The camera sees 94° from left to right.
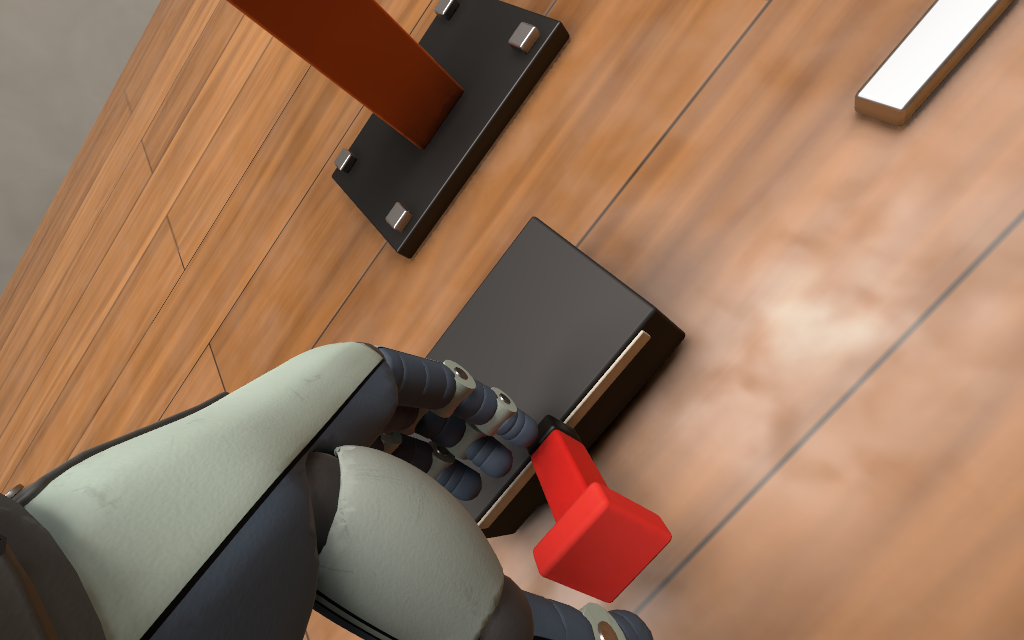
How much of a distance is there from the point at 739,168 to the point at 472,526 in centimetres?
21.0

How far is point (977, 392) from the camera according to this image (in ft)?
0.527

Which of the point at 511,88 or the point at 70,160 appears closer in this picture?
the point at 511,88

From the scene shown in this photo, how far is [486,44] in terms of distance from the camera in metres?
0.333

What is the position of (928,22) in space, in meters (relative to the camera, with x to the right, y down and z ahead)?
(0.161, -0.115, 0.186)

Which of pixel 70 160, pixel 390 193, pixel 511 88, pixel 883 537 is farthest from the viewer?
pixel 70 160

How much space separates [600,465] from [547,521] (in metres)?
0.039

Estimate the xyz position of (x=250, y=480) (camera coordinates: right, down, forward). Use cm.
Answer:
(-3.4, 2.1, 6.3)

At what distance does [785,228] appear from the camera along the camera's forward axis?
207mm

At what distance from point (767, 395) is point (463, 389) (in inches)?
5.01

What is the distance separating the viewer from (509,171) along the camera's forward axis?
1.012ft

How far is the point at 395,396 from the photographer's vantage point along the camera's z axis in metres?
0.108

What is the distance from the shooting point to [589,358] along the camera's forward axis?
0.634ft

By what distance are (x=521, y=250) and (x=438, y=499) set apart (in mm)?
160

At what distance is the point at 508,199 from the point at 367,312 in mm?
134

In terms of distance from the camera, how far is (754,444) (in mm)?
193

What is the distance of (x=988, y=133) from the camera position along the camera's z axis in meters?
0.177

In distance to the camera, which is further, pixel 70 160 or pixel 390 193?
pixel 70 160

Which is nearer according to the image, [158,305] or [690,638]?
[690,638]

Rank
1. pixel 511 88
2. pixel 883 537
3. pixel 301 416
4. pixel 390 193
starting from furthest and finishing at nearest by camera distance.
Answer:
pixel 390 193 → pixel 511 88 → pixel 883 537 → pixel 301 416

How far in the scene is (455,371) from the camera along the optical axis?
152 millimetres

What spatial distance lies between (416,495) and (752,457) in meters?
0.162

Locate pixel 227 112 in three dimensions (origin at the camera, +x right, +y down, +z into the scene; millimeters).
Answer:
(-363, -265, 615)
